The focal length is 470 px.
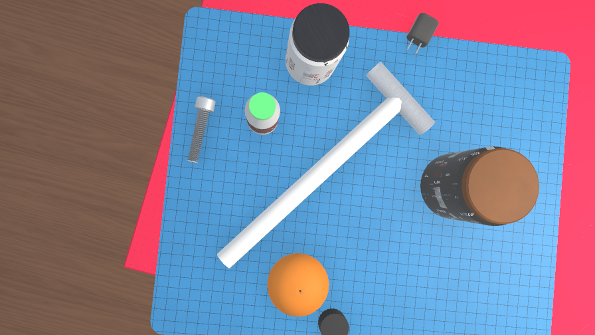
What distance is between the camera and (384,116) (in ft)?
2.04

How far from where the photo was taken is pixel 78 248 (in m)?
1.47

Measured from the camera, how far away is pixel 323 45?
0.52 metres

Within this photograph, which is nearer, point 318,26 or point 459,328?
point 318,26

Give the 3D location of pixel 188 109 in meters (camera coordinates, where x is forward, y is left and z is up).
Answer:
(0.629, 0.147, 0.078)

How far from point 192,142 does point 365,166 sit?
0.23 metres

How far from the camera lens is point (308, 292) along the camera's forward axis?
1.839ft

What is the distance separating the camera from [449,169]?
0.55m

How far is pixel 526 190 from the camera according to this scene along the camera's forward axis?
508mm

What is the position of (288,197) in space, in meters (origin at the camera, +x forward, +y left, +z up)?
(0.609, 0.012, -0.039)

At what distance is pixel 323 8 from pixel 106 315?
1301 millimetres

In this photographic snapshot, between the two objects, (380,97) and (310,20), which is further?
(380,97)

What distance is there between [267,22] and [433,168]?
298mm

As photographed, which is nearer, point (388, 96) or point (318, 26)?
point (318, 26)

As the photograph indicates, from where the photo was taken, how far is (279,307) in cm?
57.3

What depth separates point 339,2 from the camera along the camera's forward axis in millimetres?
651

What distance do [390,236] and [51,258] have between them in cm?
122.4
